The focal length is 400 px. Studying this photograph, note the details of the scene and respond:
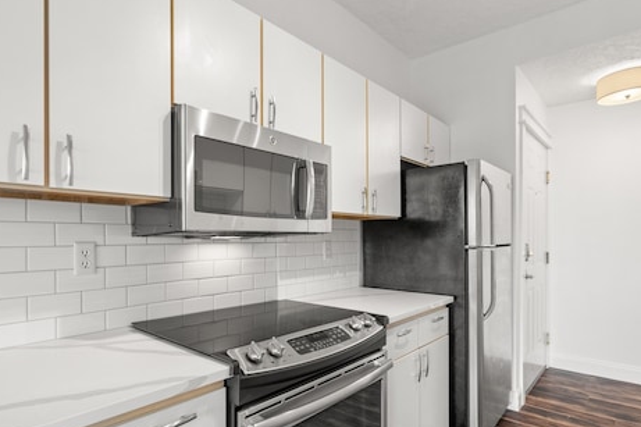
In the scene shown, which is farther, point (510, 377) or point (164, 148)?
point (510, 377)

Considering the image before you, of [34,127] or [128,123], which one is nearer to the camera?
[34,127]

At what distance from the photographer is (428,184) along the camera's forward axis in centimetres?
252

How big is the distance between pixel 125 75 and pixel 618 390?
4.18 m

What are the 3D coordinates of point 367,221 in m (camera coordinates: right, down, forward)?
(0.33, 0.07, 2.84)

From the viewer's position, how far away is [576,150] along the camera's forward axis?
13.0 ft

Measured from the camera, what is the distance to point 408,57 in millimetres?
3636

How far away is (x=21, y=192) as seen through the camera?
1.13 metres

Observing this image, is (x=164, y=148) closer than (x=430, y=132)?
Yes

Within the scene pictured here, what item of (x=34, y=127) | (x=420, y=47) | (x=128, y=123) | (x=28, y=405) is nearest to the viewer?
(x=28, y=405)

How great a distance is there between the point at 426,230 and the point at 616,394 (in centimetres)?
233

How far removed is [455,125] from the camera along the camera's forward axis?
3.33 meters

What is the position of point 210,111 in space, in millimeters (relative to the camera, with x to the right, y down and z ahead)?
(-391, -354, 1415)

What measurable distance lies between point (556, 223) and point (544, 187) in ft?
1.33

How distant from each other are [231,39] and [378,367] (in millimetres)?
1429

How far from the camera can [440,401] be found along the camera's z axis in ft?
7.41

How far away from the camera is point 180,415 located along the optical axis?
96 cm

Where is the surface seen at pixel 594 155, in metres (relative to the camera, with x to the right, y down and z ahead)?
(2.53, -0.52, 3.86)

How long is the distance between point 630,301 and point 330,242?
2932 mm

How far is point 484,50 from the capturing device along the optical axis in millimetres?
3257

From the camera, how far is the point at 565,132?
403 centimetres

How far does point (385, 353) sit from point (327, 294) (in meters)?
0.83

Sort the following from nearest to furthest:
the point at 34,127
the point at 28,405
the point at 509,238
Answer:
1. the point at 28,405
2. the point at 34,127
3. the point at 509,238
